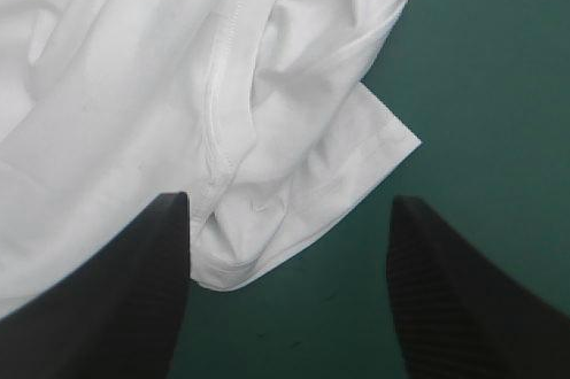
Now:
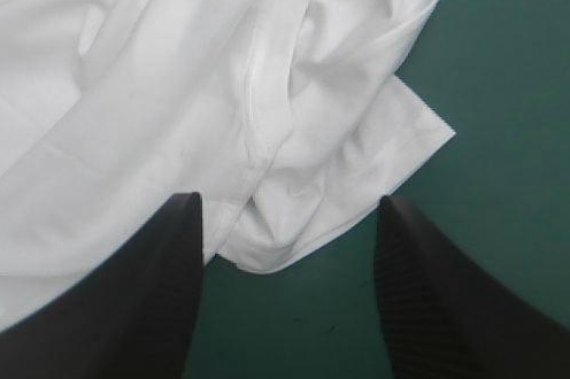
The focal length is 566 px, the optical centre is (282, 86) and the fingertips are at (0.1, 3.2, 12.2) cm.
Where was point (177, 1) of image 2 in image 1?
[133, 6]
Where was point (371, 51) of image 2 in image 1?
[336, 60]
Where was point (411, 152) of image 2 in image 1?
[377, 162]
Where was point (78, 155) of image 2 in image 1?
[31, 170]
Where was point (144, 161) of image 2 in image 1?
[100, 176]
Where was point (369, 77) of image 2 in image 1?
[333, 87]
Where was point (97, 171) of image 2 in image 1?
[50, 187]
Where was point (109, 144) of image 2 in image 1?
[63, 158]
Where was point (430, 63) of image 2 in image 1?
[396, 69]
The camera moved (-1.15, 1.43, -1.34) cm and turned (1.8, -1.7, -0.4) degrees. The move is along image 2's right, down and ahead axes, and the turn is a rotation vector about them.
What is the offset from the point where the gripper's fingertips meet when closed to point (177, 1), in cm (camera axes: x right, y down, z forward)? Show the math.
Same point in image 1: (133, 6)
Lens distortion: small
Without the rotation = (133, 6) rotated by (-1.8, 1.7, 0.4) degrees = (152, 24)
Disparity in x = 152 - 177 = -25 px
Pixels from centre = 152 - 282 = -130 px
Depth = (focal length · move right - pixels from centre · move ahead) / disparity = (566 · (-1.15) - (-130) · (-1.34)) / (-25) = (-650.9 - 174.2) / (-25) = -825.1 / (-25) = 33.0 cm
Right of the camera = (x - centre x) · depth / focal length = (177 - 282) · 33.0 / 566 = -6.1 cm
Down from the camera = (y - centre y) · depth / focal length = (1 - 86) · 33.0 / 566 = -5.0 cm
From the fingertips = (right, down, depth) - fingertips = (-6.1, -5.0, 33.0) - (0.1, 3.2, 12.2) = (-6.2, -8.2, 20.8) cm
Between the fingers? no
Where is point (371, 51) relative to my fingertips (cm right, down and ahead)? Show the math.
Same point in image 1: (336, 60)
Lens distortion: small
Without the rotation = (336, 60) rotated by (-1.8, 1.7, 0.4) degrees = (353, 78)
Disparity in y = 78 - 51 = 27 px
Pixels from centre = 78 - 86 = -8 px
Depth = (focal length · move down - pixels from centre · move ahead) / disparity = (566 · 1.43 - (-8) · (-1.34)) / 27 = (809.38 - 10.72) / 27 = 798.66 / 27 = 29.6 cm
Right of the camera = (x - centre x) · depth / focal length = (371 - 282) · 29.6 / 566 = 4.7 cm
Down from the camera = (y - centre y) · depth / focal length = (51 - 86) · 29.6 / 566 = -1.8 cm
From the fingertips = (right, down, depth) - fingertips = (4.7, -1.8, 29.6) - (0.1, 3.2, 12.2) = (4.6, -5.0, 17.4) cm
Between the fingers? no
